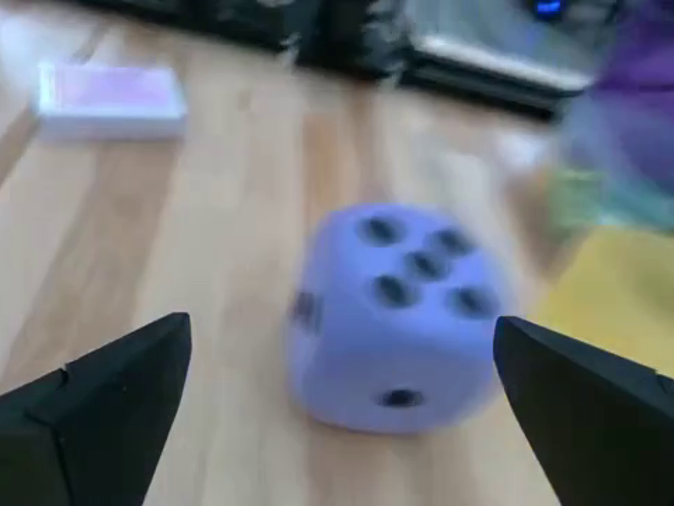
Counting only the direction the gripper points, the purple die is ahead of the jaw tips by five centimetres.
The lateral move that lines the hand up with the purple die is two centimetres to the right.
